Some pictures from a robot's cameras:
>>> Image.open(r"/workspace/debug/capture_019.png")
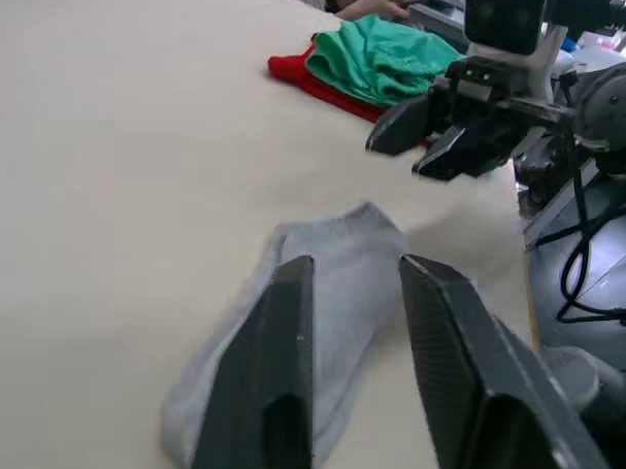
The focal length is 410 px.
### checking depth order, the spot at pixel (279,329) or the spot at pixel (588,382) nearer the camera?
the spot at pixel (279,329)

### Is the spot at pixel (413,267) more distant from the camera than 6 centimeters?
yep

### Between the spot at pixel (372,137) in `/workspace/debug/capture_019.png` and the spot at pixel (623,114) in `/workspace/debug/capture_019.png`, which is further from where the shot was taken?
the spot at pixel (623,114) in `/workspace/debug/capture_019.png`

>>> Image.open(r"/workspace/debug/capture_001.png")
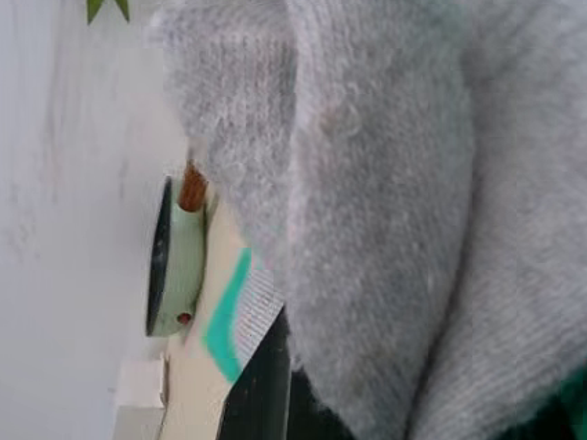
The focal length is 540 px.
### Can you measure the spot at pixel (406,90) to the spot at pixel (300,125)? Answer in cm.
1.2 centimeters

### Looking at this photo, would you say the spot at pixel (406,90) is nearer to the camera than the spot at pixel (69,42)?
yep

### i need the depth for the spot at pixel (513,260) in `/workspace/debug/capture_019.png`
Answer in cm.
30.9 centimeters

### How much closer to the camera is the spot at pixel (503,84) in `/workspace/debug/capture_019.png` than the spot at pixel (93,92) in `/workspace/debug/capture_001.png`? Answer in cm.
49.7 centimeters

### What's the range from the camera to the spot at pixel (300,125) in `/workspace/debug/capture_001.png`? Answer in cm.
6.1 centimeters

